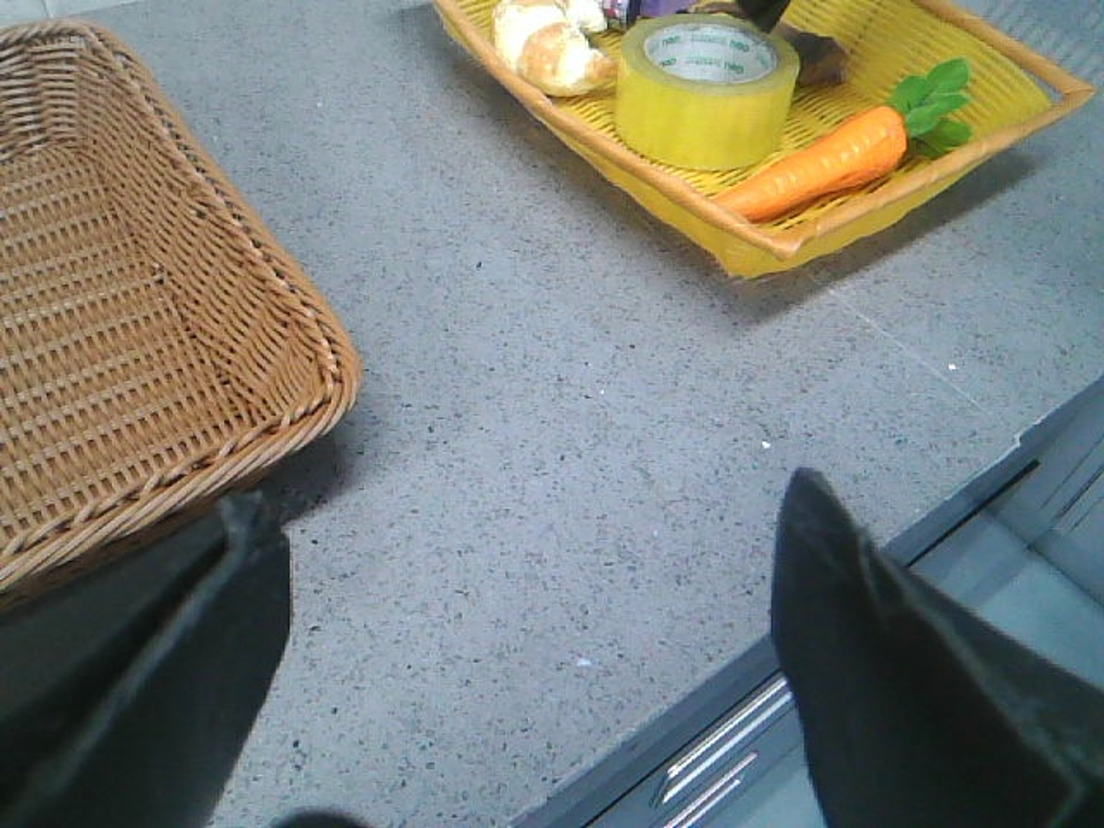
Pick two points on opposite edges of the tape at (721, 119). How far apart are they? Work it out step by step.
Physical size ≈ 10.4 cm
Opposite edges: (617, 83), (789, 100)
Size in pixels = √((789 − 617)² + (100 − 83)²) = 173 px
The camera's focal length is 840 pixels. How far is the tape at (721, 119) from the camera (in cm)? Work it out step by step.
Distance = focal length × physical size / size in pixels = 840 × 10.4 / 173 = 50.5 cm
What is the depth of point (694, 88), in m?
0.494
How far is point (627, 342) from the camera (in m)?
0.434
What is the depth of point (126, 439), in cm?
35.4
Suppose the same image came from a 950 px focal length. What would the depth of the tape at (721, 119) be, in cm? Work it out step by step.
Distance = focal length × physical size / size in pixels = 950 × 10.4 / 173 = 57.1 cm
